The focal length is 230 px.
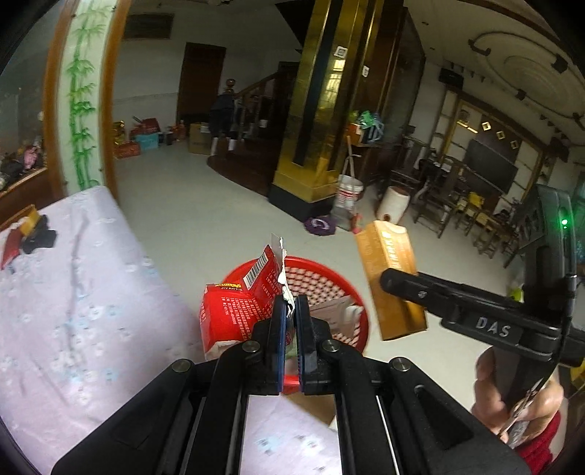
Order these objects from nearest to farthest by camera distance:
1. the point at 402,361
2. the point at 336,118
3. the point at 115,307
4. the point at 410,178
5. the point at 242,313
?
the point at 402,361 → the point at 242,313 → the point at 115,307 → the point at 336,118 → the point at 410,178

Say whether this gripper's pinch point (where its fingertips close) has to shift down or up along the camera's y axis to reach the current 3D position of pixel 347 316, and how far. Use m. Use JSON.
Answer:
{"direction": "down", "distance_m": 0.064}

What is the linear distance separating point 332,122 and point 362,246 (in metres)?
1.677

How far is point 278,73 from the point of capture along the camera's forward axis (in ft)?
8.357

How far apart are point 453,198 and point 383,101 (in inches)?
59.66

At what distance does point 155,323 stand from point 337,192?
6.920 ft

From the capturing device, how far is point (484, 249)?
2458mm

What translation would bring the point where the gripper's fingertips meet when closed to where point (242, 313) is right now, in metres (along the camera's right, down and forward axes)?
(-0.032, 0.013, 0.013)

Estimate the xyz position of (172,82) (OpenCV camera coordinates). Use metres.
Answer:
(-2.248, -3.054, 3.014)

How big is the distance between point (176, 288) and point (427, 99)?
17.173ft

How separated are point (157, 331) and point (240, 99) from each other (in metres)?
3.024

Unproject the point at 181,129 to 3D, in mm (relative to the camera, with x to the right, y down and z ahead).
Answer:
(-2109, -2201, 3575)

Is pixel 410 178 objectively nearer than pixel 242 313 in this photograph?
No

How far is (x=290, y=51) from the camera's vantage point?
370.4 cm

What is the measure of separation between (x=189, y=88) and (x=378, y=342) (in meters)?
4.956

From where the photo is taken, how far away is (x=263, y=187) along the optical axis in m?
2.352

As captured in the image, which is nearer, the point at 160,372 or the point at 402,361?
the point at 402,361

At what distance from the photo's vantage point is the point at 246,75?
3969 millimetres

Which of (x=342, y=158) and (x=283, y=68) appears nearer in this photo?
(x=342, y=158)

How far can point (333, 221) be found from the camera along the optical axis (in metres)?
2.103

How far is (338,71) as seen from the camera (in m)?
1.292

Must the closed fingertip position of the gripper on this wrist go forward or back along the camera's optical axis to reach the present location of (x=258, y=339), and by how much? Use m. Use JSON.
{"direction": "back", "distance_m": 0.044}

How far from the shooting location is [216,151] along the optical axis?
115.68 inches

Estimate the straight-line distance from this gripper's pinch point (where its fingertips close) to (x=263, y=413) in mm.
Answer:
152

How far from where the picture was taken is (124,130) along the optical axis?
2744mm

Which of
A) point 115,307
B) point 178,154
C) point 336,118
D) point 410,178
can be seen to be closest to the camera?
point 115,307

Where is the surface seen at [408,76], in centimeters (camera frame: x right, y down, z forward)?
(227.0, -321.6, 300.1)
